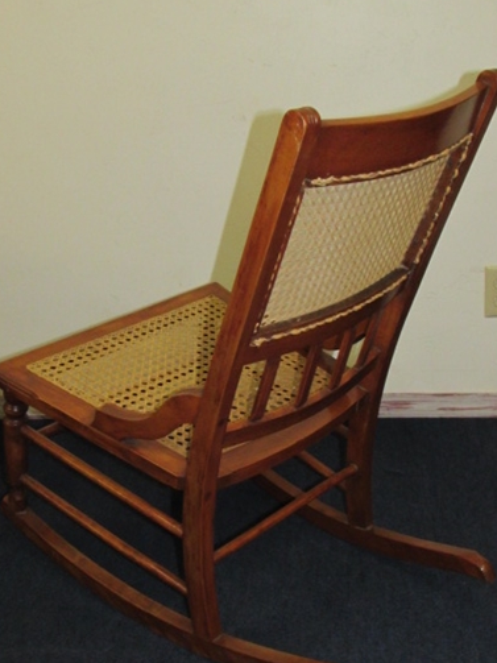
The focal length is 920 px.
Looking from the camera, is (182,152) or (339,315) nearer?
(339,315)

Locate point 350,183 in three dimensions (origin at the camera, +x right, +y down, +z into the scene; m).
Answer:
(0.11, -0.15, 0.95)

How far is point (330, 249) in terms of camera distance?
1.03 m

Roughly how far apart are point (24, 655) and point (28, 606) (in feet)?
0.34

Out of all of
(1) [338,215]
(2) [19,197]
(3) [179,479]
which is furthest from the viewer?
(2) [19,197]

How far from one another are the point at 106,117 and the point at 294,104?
344 millimetres

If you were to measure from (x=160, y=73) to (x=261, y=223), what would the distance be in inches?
32.5

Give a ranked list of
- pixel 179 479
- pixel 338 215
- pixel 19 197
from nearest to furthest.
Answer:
1. pixel 338 215
2. pixel 179 479
3. pixel 19 197

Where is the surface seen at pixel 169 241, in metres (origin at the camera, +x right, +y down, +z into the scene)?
(-0.15, -0.17, 1.79)

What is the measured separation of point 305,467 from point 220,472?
63cm

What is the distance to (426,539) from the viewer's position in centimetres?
159

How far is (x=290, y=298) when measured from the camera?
40.6 inches

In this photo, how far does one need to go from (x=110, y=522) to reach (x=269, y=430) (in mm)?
581

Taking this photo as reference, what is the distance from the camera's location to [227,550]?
1.27 m

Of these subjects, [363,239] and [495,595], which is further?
[495,595]

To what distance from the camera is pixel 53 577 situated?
154 centimetres

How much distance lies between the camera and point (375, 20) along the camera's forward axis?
1.58 metres

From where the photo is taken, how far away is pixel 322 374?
4.57 feet

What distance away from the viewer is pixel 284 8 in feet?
5.17

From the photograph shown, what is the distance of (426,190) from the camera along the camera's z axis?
3.74ft

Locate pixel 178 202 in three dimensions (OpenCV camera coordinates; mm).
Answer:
(-133, -246, 1753)

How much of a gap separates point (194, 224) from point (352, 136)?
894 millimetres

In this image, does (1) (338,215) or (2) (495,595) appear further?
(2) (495,595)
